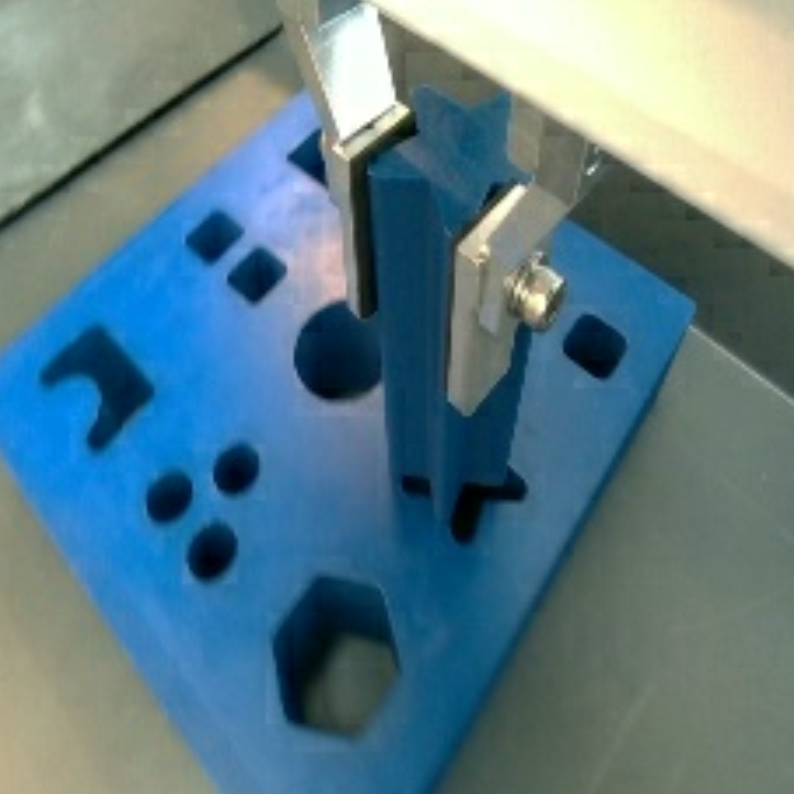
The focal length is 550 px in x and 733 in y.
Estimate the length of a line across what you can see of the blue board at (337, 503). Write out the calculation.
Actual span ≈ 23.0 cm
Opposite edges: (36, 328), (529, 614)
Apparent span = sqrt((529 - 36)^2 + (614 - 328)^2) = 570 px
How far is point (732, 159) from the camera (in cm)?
6.8
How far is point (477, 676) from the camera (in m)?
0.17
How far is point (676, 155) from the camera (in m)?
0.07
